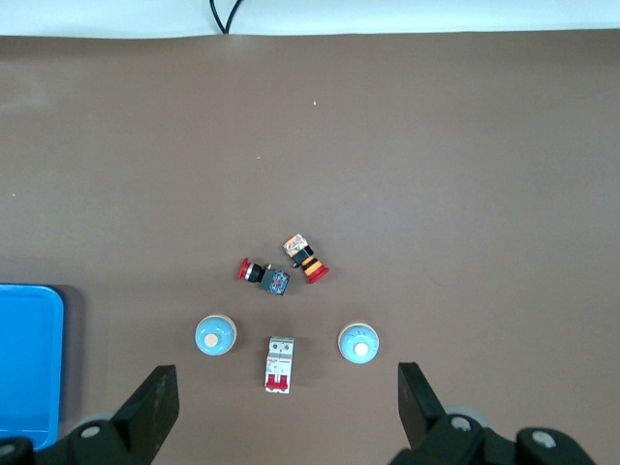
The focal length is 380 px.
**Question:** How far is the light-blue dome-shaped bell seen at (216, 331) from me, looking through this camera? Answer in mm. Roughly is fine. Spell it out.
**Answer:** Five hundred sixty-nine millimetres.

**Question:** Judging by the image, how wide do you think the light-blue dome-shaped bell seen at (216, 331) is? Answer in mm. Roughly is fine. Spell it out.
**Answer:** Sixty millimetres.

